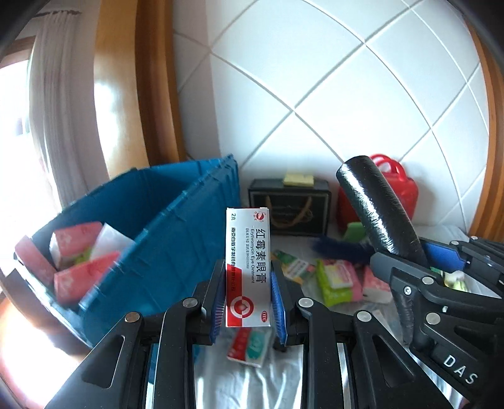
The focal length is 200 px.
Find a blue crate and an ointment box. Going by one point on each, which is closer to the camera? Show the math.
Blue crate: at (176, 233), depth ~ 24.4 cm
Ointment box: at (248, 267), depth ~ 10.5 cm
Compare the depths: 10.5 < 24.4
Closer to the camera: ointment box
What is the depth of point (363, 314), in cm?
6.3
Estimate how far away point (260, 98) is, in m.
0.611
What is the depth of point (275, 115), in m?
0.631
